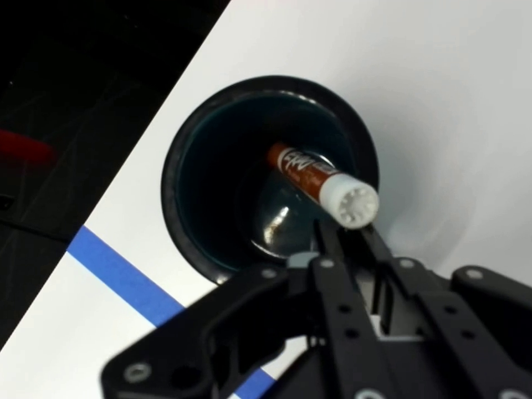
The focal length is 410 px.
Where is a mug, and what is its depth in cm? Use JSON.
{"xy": [211, 183], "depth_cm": 23.1}
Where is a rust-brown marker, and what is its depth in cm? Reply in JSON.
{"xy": [315, 180], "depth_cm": 17.1}
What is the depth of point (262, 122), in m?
0.22
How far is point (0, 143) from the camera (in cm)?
41.6
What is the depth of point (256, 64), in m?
0.30
